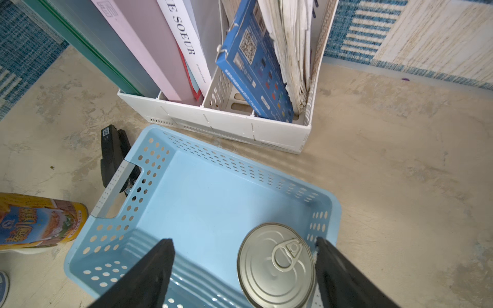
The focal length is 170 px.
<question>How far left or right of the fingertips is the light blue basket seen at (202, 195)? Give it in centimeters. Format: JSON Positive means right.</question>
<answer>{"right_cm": -7.6}</answer>
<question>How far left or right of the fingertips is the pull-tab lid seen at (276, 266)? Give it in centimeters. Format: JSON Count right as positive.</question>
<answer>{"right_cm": 3.1}</answer>
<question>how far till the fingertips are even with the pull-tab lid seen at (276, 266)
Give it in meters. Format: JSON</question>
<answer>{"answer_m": 0.043}</answer>
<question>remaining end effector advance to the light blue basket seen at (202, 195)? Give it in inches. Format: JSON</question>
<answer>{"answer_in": 7.3}</answer>
